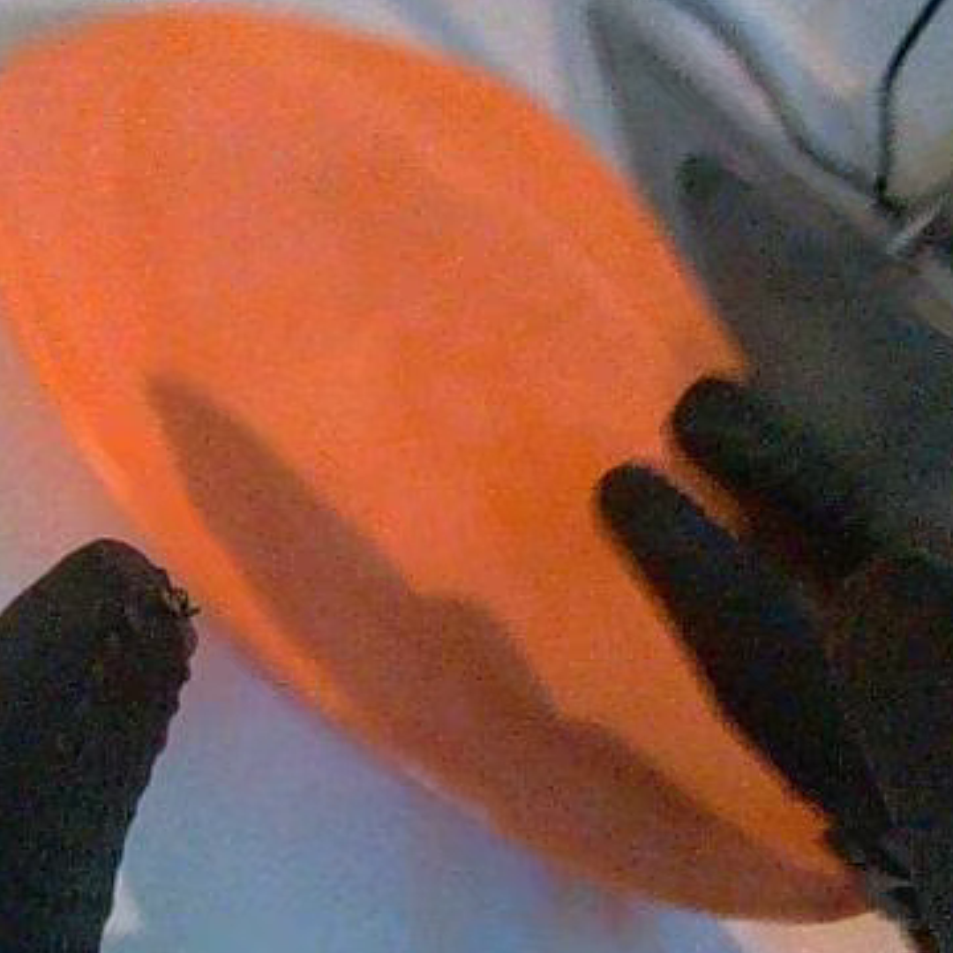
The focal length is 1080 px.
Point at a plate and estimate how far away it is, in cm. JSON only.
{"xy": [348, 350], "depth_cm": 21.7}
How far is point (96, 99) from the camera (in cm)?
19.3
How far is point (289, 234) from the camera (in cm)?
22.3
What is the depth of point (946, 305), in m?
0.636
